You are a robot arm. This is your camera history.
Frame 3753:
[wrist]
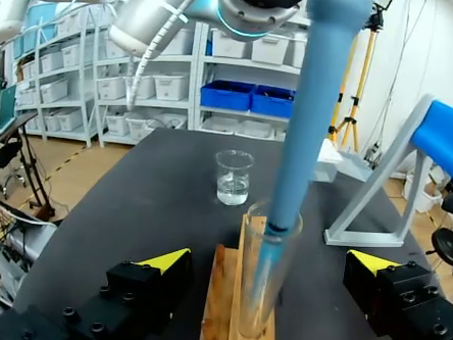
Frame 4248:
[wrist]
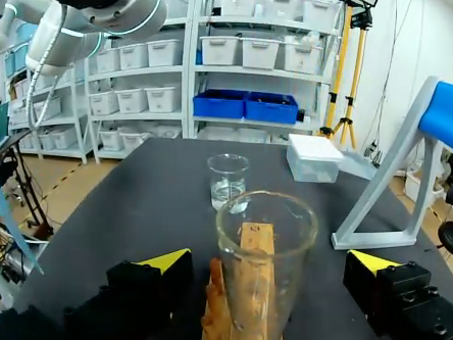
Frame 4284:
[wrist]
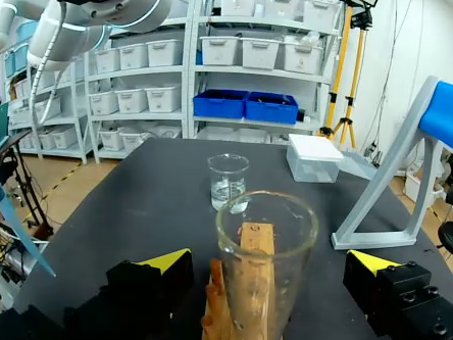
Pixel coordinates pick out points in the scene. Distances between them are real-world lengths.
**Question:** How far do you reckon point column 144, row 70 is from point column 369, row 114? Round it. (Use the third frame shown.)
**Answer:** They're about 237 centimeters apart.

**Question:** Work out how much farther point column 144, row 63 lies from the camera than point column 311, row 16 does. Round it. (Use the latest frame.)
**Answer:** Around 49 centimeters, I think.

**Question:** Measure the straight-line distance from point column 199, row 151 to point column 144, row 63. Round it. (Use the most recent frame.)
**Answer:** Roughly 166 centimeters.

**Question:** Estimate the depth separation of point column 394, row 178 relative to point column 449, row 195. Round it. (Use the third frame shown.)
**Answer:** 124 centimeters.

